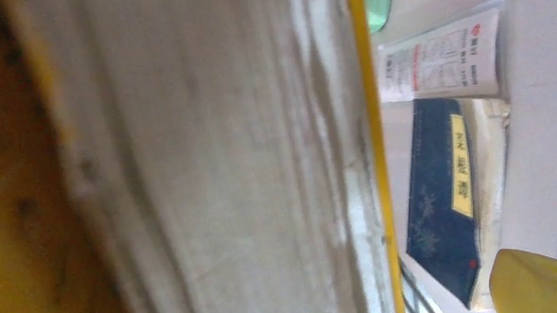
Operator: Is the target, the pale yellow label, left or right of where the fingers are?
Robot: right
Operator: Tool tip moves 10 centimetres along its heading. Still short of the pale yellow label afterwards?
Robot: Yes
